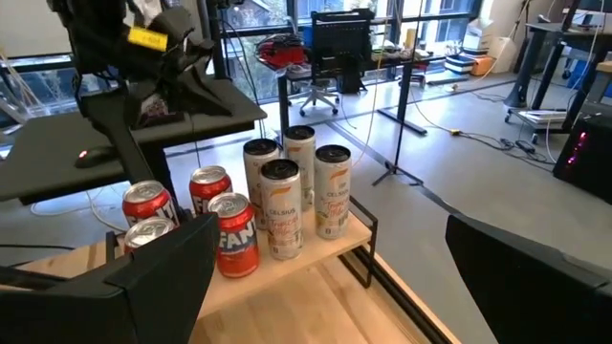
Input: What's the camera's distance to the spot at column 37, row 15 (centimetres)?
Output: Around 230.9 cm.
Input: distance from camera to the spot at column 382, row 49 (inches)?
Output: Around 109.2 in.
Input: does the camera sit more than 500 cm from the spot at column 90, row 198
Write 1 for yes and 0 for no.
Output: 0
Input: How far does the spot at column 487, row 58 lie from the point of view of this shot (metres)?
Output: Around 4.924 m.
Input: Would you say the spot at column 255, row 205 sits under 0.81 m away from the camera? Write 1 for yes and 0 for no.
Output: 1
